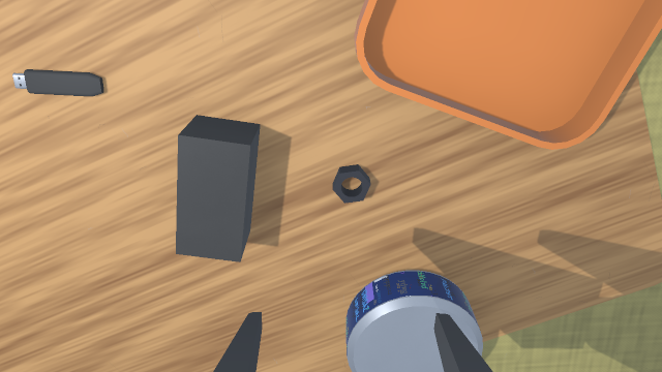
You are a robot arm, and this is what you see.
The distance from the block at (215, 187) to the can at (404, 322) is 13.7 centimeters.
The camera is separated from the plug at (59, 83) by 26.0 centimeters.
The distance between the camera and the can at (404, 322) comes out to 28.8 centimeters.
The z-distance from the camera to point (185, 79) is 26.4 centimeters.
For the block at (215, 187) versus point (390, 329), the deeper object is point (390, 329).
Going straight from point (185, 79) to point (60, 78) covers 6.6 centimeters.
